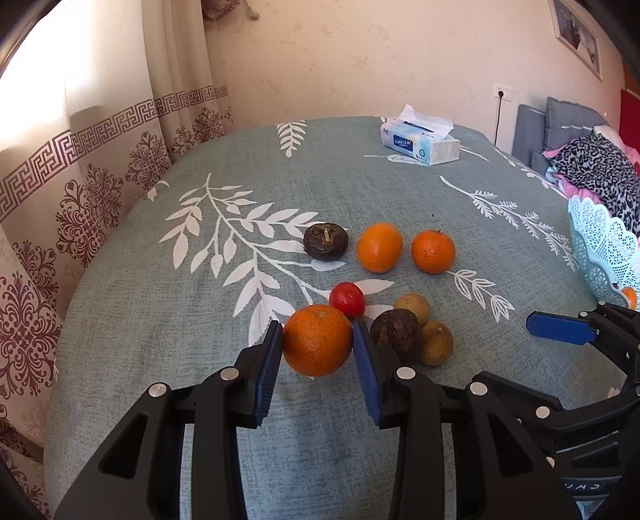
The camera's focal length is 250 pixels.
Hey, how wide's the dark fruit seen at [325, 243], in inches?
1.5in.
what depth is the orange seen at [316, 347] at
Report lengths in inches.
4.4in.
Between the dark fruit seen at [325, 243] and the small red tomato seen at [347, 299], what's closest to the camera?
The small red tomato.
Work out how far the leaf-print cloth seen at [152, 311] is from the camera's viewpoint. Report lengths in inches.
6.9in.
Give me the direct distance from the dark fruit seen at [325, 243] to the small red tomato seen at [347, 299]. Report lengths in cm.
6.2cm.
